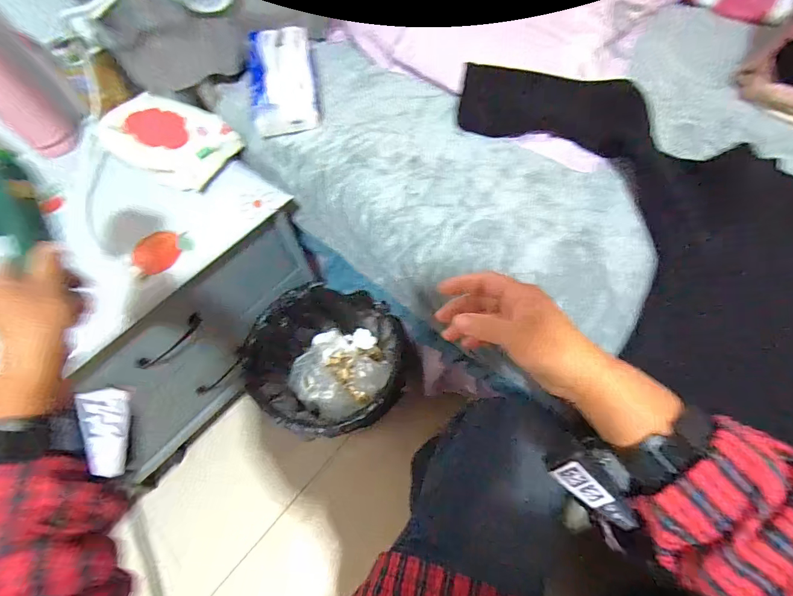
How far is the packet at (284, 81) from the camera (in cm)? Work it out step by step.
Edges: (274, 29), (290, 134)
True size ≈ 15.3 cm
Size in the image = √((290 − 274)² + (134 − 29)²) = 106 px
Focal length ≈ 380 px
Distance = focal length × true size / size in the image = 380 × 15.3 / 106 = 54.8 cm
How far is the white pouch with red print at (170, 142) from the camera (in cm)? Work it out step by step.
Edges: (109, 111), (218, 173)
True size ≈ 19.0 cm
Size in the image = √((218 − 109)² + (173 − 111)²) = 125 px
Distance = focal length × true size / size in the image = 380 × 19.0 / 125 = 57.8 cm
